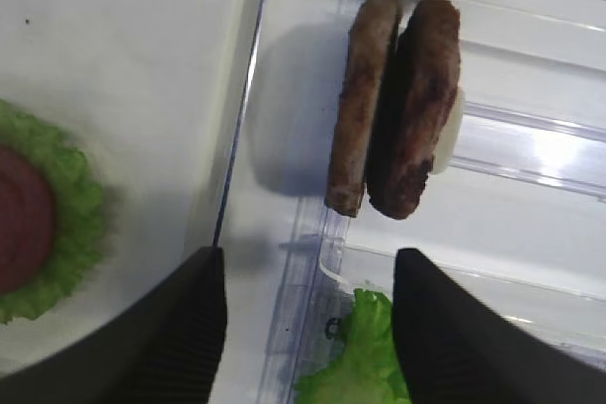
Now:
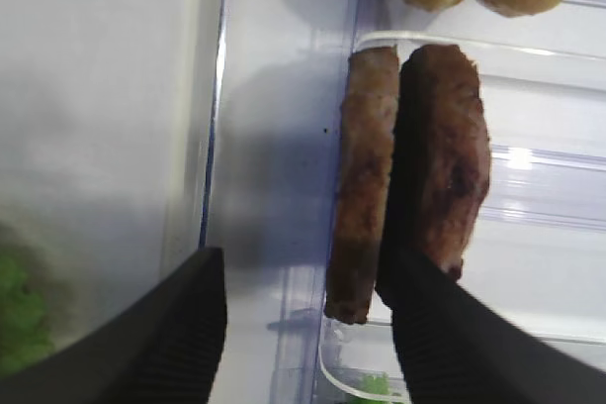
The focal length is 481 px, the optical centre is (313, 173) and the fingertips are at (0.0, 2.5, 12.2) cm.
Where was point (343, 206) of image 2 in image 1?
[343, 103]
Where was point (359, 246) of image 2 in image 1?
[353, 136]
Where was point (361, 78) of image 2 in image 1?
[366, 12]
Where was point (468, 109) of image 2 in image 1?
[446, 37]
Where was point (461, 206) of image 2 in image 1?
[433, 108]
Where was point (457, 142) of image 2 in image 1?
[434, 59]
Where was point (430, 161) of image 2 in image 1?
[414, 76]
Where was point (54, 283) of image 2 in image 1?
[110, 187]
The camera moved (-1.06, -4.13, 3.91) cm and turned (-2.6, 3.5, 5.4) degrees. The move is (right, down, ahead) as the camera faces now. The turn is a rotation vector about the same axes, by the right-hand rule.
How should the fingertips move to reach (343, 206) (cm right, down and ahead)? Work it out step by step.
Match in image 1: (343, 103)
Lens distortion: small
With the camera's turn undone = (343, 103) rotated by (2.6, -3.5, -5.4) degrees = (306, 80)
Disparity in y = 80 - 206 = -126 px
Pixels from centre = 80 - 173 = -93 px
Depth = (focal length * move down - pixels from centre * move ahead) / disparity = (481 * (-4.13) - (-93) * 3.91) / (-126) = (-1986.53 - (-363.63)) / (-126) = -1622.9 / (-126) = 12.9 cm
Right of the camera = (x - centre x) * depth / focal length = (343 - 313) * 12.9 / 481 = 0.8 cm
Down from the camera = (y - centre y) * depth / focal length = (206 - 173) * 12.9 / 481 = 0.9 cm
From the fingertips = (right, down, depth) - fingertips = (0.8, 0.9, 12.9) - (0.0, 2.5, 12.2) = (0.8, -1.6, 0.7) cm
Is that point where the fingertips would close? maybe
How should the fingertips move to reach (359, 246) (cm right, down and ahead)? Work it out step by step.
Match in image 1: (353, 136)
Lens distortion: small
With the camera's turn undone = (353, 136) rotated by (2.6, -3.5, -5.4) degrees = (319, 112)
Disparity in y = 112 - 246 = -134 px
Pixels from centre = 112 - 173 = -61 px
Depth = (focal length * move down - pixels from centre * move ahead) / disparity = (481 * (-4.13) - (-61) * 3.91) / (-134) = (-1986.53 - (-238.51)) / (-134) = -1748.02 / (-134) = 13.0 cm
Right of the camera = (x - centre x) * depth / focal length = (359 - 313) * 13.0 / 481 = 1.2 cm
Down from the camera = (y - centre y) * depth / focal length = (246 - 173) * 13.0 / 481 = 2.0 cm
From the fingertips = (right, down, depth) - fingertips = (1.2, 2.0, 13.0) - (0.0, 2.5, 12.2) = (1.2, -0.5, 0.8) cm
Is that point where the fingertips would close? maybe
